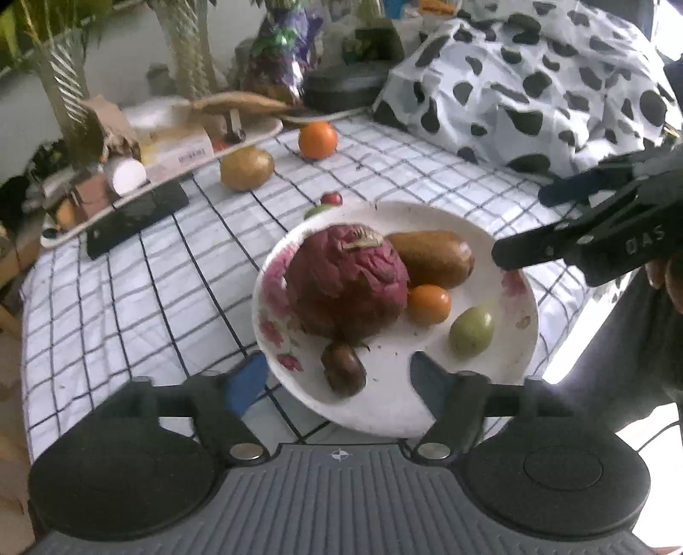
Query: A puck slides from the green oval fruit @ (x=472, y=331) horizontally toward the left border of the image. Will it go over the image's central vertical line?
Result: Yes.
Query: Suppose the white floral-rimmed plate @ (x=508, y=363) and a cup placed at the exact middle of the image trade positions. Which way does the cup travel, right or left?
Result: Right.
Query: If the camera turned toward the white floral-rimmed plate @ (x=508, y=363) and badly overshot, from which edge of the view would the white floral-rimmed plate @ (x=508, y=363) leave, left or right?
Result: Left.
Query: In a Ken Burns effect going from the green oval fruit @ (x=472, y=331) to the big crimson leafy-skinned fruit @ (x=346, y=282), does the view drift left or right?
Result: Left.
